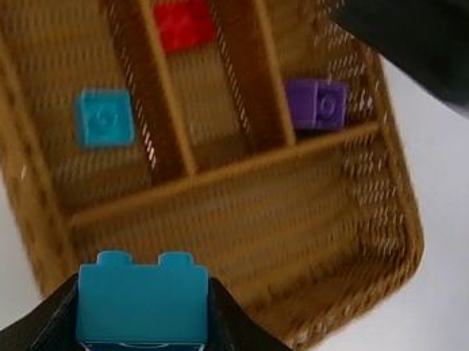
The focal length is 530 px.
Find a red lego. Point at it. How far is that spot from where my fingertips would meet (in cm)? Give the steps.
Where the fingertips would meet: pixel (144, 285), depth ≈ 14.9 cm
Red lego: pixel (184, 22), depth ≈ 36.1 cm
Ahead = object depth - fingertip depth = 36.1 - 14.9 = 21.2 cm
Right of the fingertips ≈ 1.9 cm
Down from the fingertips ≈ -15.5 cm
Distance = √(ahead² + right² + down²) = √(21.2² + 1.9² + (-15.5)²) = 26.3 cm
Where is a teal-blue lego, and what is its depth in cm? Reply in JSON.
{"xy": [138, 309], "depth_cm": 12.7}
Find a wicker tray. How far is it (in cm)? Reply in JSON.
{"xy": [304, 224], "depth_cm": 42.8}
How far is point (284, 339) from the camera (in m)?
0.35
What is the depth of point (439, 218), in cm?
52.1
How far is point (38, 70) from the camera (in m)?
0.33
